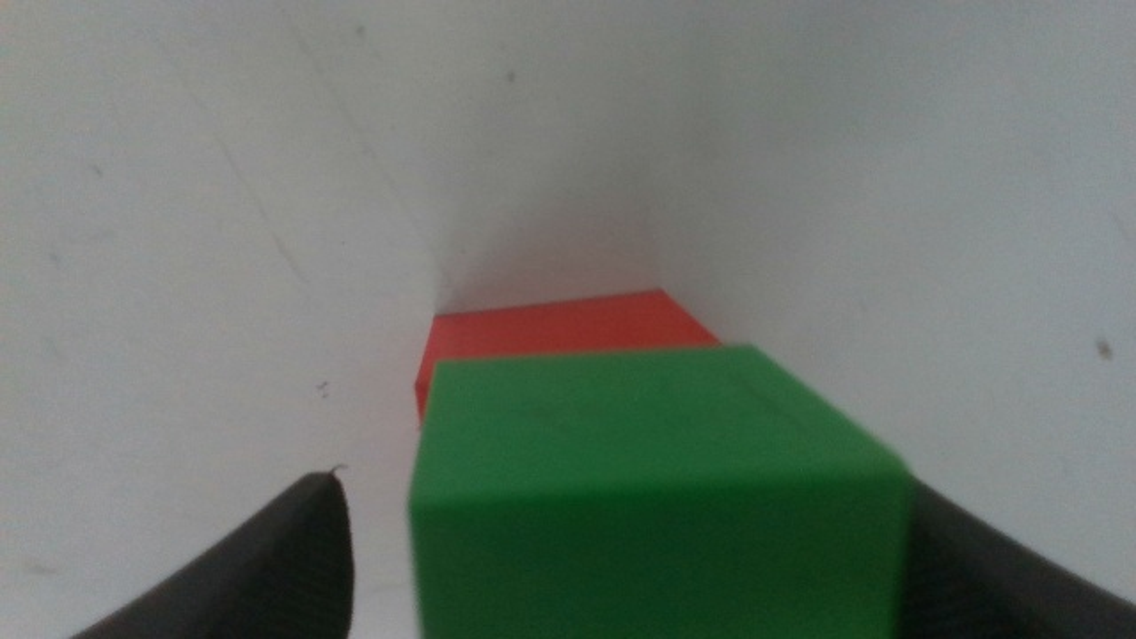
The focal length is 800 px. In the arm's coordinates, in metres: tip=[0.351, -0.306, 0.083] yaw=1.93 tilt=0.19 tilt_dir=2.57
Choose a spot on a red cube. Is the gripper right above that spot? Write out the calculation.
Red cube: at (560, 338)
Going straight down, the gripper lands at: (541, 389)
Offset right in the image ≈ 0.003 m
Offset up in the image ≈ 0.016 m
Image right, in the arm's axes = (cos(yaw), sin(yaw)) = (cos(1.93), sin(1.93)) = (-0.352, 0.936)
Image up, in the arm's axes = (-sin(yaw), cos(yaw)) = (-0.936, -0.352)
Move = offset right × image right + offset up × image up = 0.003 × (-0.352, 0.936) + 0.016 × (-0.936, -0.352) = (-0.016, -0.003) m
Target = tip + move = (0.351, -0.306) + (-0.016, -0.003) = (0.335, -0.309) m
Length of the move = √((-0.016)² + (-0.003)²) = 0.016 m
Lined up (within 0.02 m)? 0.016 < 0.02, so yes
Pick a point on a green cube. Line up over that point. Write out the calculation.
Green cube: at (657, 489)
Going straight down, the gripper lands at: (541, 389)
Offset right in the image ≈ 0.001 m
Offset up in the image ≈ 0.021 m (measured in the arm's xy plane; from this camera angle, the point appears below the landing spot)
Image right, in the arm's axes = (cos(yaw), sin(yaw)) = (cos(1.93), sin(1.93)) = (-0.352, 0.936)
Image up, in the arm's axes = (-sin(yaw), cos(yaw)) = (-0.936, -0.352)
Move = offset right × image right + offset up × image up = 0.001 × (-0.352, 0.936) + 0.021 × (-0.936, -0.352) = (-0.020, -0.006) m
Target = tip + move = (0.351, -0.306) + (-0.020, -0.006) = (0.331, -0.312) m
Length of the move = √((-0.020)² + (-0.006)²) = 0.021 m
Lined up to begin with (within 0.02 m)? 0.021 ≥ 0.02, so no
